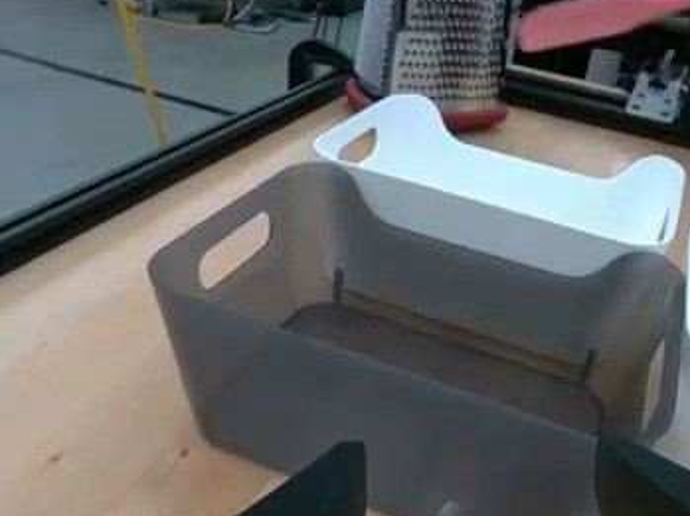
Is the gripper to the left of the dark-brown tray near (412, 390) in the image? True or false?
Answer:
false
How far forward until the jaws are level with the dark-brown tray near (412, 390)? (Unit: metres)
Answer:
0.094 m
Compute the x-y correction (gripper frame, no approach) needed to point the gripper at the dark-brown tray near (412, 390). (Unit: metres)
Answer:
left by 0.012 m / down by 0.028 m
